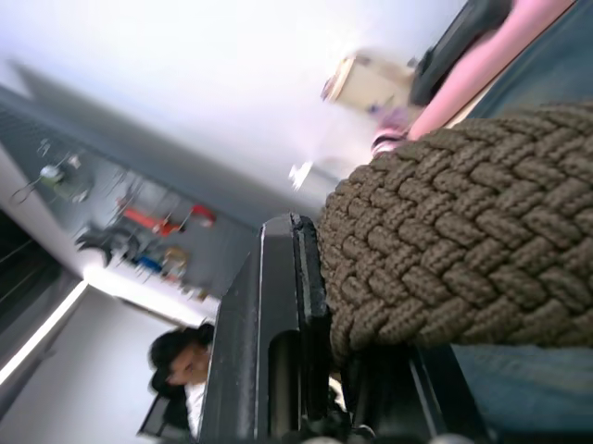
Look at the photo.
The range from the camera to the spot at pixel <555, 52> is 355 millimetres.
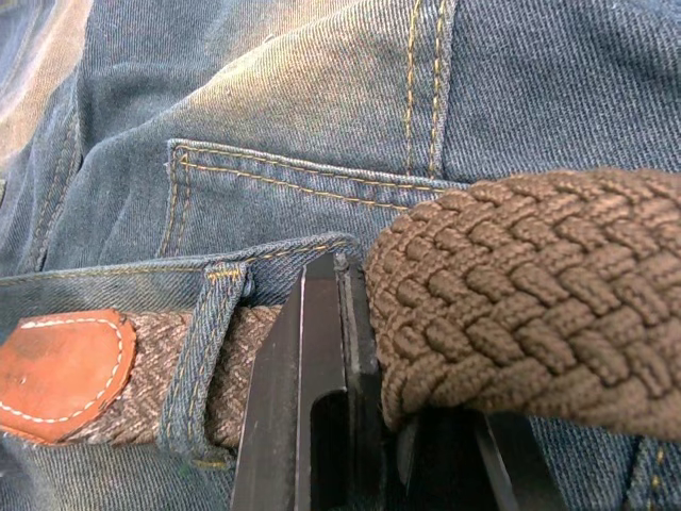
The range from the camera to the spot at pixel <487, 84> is 94 millimetres.
